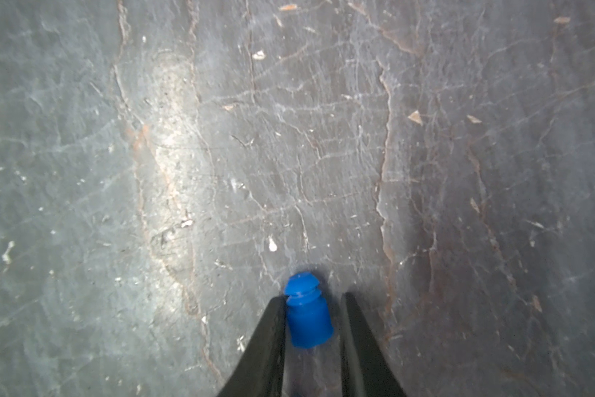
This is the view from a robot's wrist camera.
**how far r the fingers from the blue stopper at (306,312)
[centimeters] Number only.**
0.5

